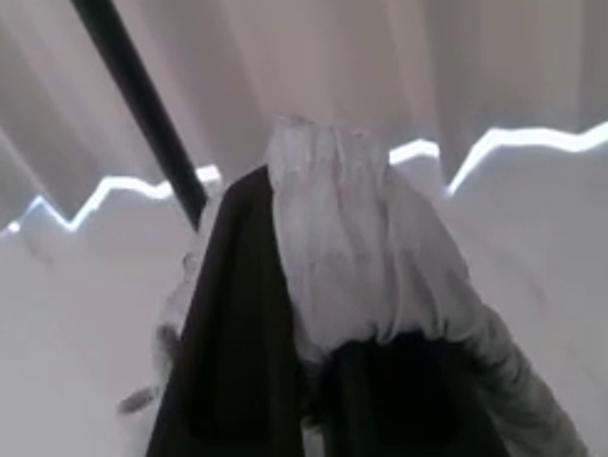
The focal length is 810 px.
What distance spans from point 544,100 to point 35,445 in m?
1.11

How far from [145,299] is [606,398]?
0.82 meters

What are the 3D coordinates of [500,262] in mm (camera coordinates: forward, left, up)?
(1439, -338, -58)

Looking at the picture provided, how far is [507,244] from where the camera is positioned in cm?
145.2

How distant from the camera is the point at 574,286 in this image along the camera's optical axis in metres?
1.39

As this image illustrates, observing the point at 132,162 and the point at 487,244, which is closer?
the point at 487,244

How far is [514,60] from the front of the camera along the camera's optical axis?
4.605ft

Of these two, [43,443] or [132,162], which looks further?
[132,162]

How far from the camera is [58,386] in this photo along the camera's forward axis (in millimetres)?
1485

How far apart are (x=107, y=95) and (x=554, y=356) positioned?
35.01 inches

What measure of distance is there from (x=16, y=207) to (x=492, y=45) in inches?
40.69

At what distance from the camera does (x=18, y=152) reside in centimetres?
155.6

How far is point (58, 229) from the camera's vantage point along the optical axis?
168.4cm

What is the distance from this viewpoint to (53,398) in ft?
4.84

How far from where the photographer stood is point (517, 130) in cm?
154.5

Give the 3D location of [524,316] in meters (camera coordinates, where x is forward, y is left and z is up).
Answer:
(1.371, -0.361, -0.145)

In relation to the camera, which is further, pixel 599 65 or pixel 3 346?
pixel 3 346

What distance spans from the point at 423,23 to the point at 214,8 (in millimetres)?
338

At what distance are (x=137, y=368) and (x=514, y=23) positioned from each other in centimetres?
88.5

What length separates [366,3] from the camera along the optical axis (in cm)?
129.2

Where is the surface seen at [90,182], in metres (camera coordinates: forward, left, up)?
(1.702, 0.460, 0.099)
